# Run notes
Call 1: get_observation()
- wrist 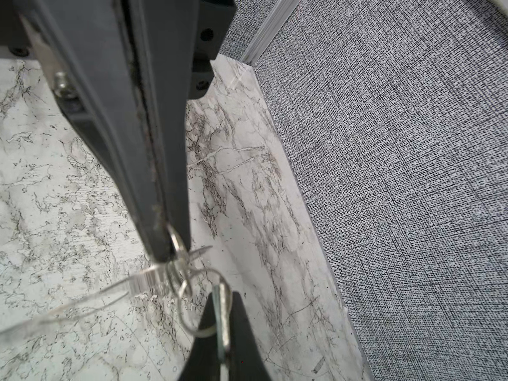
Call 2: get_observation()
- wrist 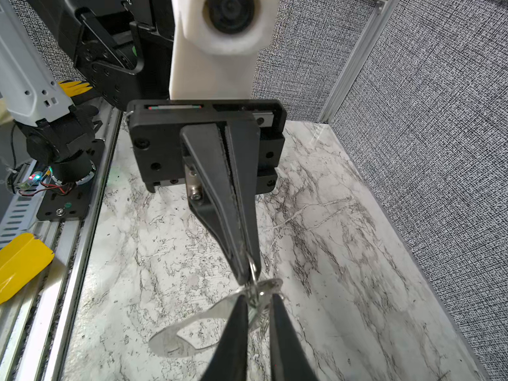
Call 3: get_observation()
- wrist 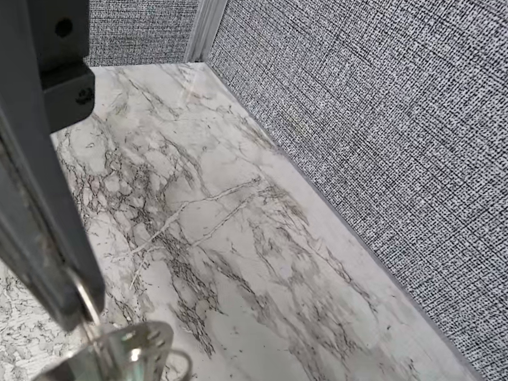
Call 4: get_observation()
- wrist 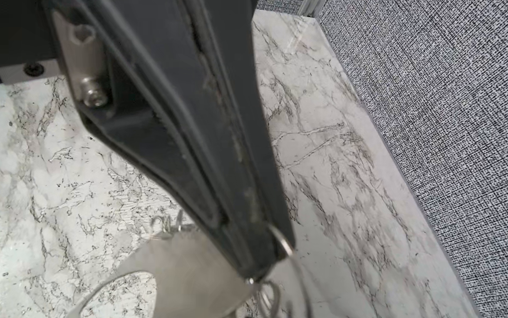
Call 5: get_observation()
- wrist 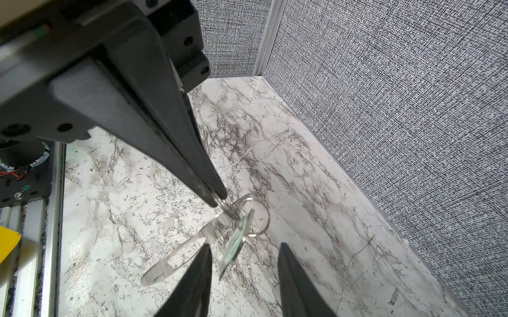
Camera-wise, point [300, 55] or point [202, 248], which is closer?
Point [202, 248]
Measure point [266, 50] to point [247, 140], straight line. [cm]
49.0 cm
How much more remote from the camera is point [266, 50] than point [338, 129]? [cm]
19.6 cm
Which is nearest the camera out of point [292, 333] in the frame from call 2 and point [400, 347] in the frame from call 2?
Point [292, 333] in the frame from call 2
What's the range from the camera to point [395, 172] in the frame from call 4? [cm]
59.0 cm
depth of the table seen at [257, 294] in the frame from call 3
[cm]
49.1 cm
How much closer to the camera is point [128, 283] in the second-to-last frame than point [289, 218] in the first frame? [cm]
26.1 cm
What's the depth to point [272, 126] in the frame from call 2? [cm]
16.0 cm
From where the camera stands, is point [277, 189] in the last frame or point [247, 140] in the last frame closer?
Point [277, 189] in the last frame
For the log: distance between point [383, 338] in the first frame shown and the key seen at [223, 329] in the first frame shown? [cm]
63.3 cm
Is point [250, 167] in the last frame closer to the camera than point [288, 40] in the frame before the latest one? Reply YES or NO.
YES
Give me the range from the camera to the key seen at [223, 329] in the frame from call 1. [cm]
7.3 cm
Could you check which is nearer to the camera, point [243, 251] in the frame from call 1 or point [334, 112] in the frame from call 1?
Point [243, 251] in the frame from call 1
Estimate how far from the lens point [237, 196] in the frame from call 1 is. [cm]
48.7 cm
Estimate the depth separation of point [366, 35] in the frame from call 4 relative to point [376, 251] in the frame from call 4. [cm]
23.3 cm
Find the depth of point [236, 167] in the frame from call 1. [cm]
52.2 cm
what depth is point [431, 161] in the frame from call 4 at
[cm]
58.6 cm
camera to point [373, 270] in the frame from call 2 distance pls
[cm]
49.9 cm
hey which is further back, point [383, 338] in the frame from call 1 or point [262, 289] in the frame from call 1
Point [383, 338] in the frame from call 1
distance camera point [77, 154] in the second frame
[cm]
40.6 cm
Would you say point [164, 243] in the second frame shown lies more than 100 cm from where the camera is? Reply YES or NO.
NO
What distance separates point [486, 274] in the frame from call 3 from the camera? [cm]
58.2 cm
